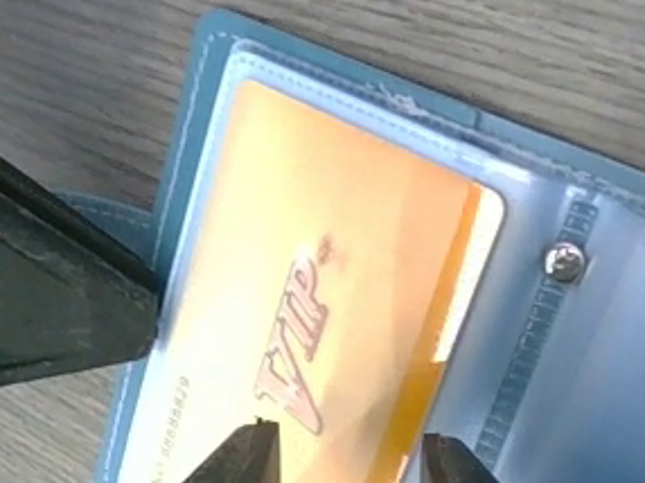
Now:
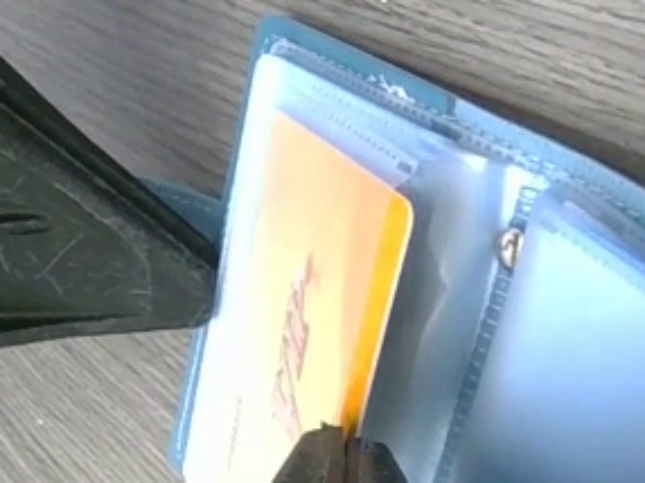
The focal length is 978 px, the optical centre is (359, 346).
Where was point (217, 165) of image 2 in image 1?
[157, 170]
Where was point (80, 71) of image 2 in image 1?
out of view
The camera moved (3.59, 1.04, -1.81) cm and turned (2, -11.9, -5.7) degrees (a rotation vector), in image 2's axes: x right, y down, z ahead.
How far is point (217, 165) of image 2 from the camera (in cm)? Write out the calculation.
Same point in image 1: (157, 170)
Lens distortion: small
Without the rotation = (157, 170) rotated by (-2, 11.9, 5.7) degrees = (379, 199)
Parallax in x = 379 − 217 = 162 px
Pixels from centre = 379 − 359 = 20 px
Depth = (focal length × move right − pixels from centre × move ahead) ÷ parallax = (978 × 3.59 − 20 × (-1.81)) ÷ 162 = (3511.02 − (-36.2)) ÷ 162 = 3547.22 ÷ 162 = 21.9 cm
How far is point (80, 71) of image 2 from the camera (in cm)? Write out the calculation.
Same point in image 1: out of view, so can't triangulate
Depth by eye ≈ 24.8 cm
